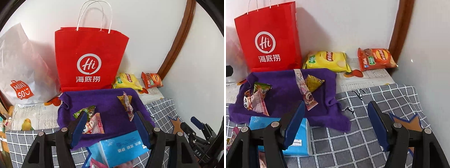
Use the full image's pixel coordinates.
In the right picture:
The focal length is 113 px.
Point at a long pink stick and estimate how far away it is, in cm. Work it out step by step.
Position in the image: (305, 89)
Edges: (295, 73), (313, 107)
Size in pixels = sqrt((313 - 295)^2 + (107 - 73)^2) = 38 px
Physical size: about 11.0 cm
Depth = focal length * physical size / size in pixels = 113 * 11.0 / 38 = 32.7 cm
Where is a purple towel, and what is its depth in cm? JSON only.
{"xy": [283, 87], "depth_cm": 36.6}
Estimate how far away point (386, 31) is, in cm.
50.0
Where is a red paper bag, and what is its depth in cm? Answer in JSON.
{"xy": [270, 38], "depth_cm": 31.3}
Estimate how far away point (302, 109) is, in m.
0.096
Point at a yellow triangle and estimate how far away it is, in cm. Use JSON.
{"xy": [313, 83], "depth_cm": 35.0}
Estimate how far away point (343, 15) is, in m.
0.421
